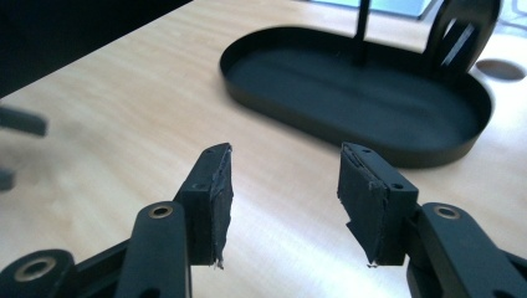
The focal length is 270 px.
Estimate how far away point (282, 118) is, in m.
0.286
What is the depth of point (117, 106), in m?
0.350
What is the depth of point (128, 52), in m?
0.445
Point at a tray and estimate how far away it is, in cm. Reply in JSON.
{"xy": [348, 132], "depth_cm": 23.9}
